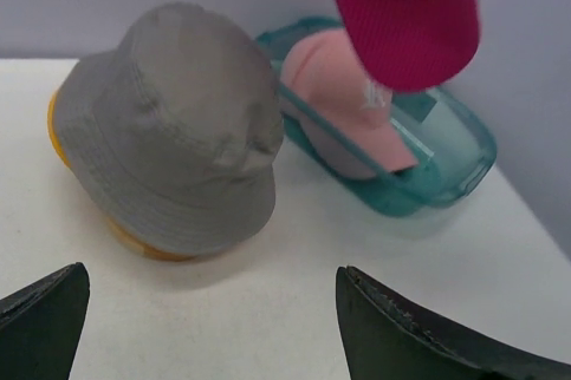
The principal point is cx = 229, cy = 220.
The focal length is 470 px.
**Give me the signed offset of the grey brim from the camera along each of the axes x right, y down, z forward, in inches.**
(-2.1, 0.3, 17.2)

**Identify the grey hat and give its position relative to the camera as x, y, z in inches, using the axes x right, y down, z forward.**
(-1.8, -2.8, 14.1)

